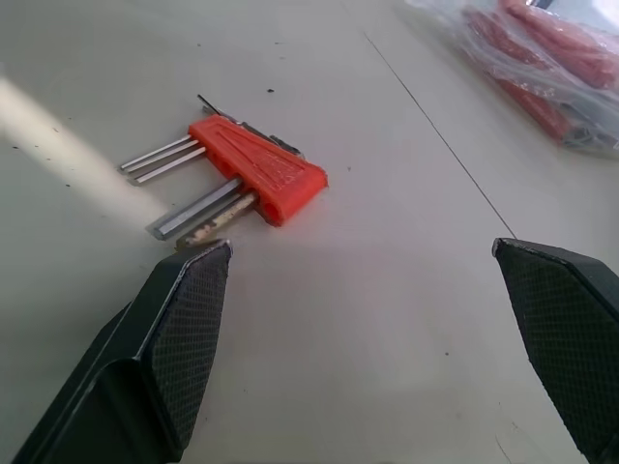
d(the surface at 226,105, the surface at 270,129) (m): 0.02
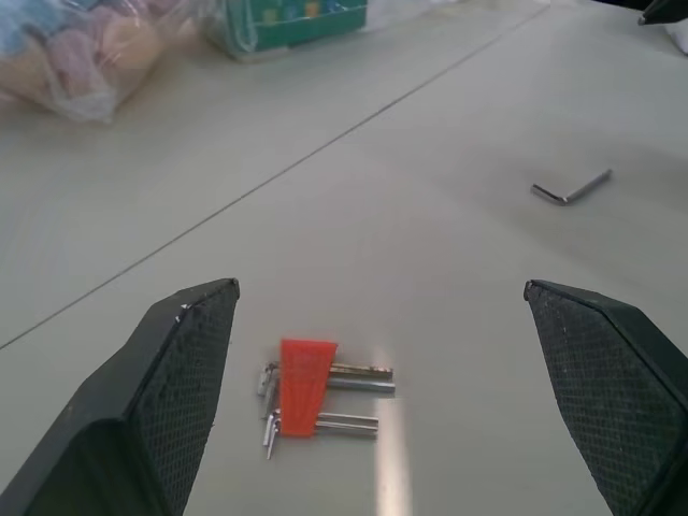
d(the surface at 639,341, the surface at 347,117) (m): 0.35
